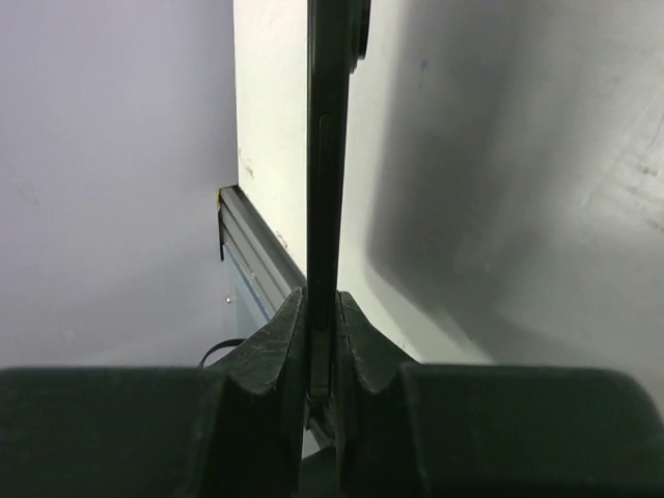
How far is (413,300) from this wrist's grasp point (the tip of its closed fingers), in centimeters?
4.2

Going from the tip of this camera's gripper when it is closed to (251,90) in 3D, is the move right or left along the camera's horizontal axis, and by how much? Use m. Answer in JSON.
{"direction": "left", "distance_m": 0.051}

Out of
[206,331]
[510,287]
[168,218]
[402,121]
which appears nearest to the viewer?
[510,287]

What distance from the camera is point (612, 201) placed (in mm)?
93

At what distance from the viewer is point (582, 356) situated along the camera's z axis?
10.7 centimetres

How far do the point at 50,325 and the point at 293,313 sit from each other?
393 millimetres

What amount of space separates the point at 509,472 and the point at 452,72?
0.12 metres

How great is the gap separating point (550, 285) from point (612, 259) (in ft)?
0.06

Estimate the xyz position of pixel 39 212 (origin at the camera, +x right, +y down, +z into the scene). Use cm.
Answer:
(-24.0, -2.9, 33.5)

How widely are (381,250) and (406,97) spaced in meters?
0.07

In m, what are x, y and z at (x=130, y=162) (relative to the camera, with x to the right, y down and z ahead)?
(-0.172, -0.073, 0.349)

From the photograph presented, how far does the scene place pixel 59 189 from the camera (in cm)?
33.3

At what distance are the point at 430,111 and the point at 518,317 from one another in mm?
72

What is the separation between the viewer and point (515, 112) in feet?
0.36

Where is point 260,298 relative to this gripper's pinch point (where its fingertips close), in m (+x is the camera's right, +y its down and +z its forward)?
(-0.059, 0.026, 0.216)

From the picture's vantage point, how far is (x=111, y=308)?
1.392 ft

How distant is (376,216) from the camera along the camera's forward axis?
0.18m

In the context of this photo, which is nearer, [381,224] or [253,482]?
[253,482]

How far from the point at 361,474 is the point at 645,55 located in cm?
9.6

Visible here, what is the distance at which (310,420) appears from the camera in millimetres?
287

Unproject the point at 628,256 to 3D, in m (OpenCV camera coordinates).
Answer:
(0.068, 0.002, 0.092)

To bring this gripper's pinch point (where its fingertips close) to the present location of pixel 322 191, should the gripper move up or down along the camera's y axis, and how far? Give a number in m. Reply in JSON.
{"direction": "up", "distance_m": 0.031}

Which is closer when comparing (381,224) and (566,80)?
(566,80)

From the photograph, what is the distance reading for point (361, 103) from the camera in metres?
0.17

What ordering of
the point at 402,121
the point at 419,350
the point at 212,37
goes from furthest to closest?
the point at 212,37, the point at 419,350, the point at 402,121

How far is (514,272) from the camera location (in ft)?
0.40

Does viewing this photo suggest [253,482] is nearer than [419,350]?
Yes
